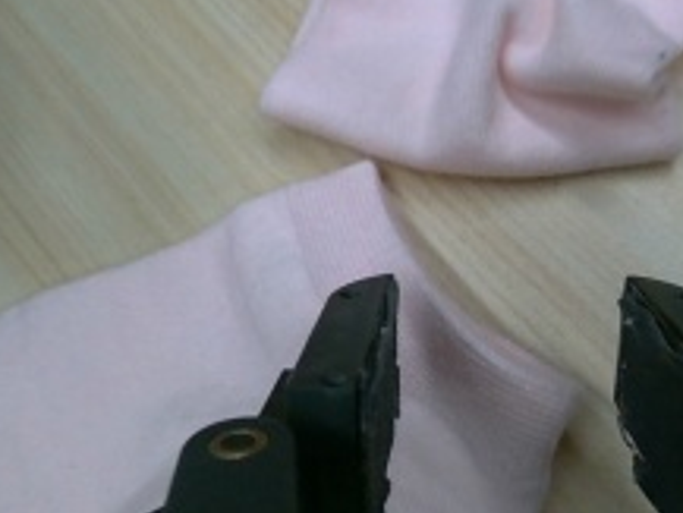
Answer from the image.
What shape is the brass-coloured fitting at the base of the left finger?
It is a round ring with a hole in the middle.
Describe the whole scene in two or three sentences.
Two pale pink pieces of fabric that look like socks lie on a light wood-grain surface. The nearer one has a ribbed cuff, and the other is at the top of the view. Two black gripper fingers reach in from the bottom and right edges.
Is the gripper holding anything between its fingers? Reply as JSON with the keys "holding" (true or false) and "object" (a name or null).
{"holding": false, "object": null}
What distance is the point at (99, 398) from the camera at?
Roughly 5.4 inches
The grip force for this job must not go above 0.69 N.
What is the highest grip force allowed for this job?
The highest grip force allowed is 0.69 N.
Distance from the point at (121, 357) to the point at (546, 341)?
Roughly 3.2 inches
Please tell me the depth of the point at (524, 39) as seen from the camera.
Roughly 4.8 inches
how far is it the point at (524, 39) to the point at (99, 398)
Roughly 4.1 inches
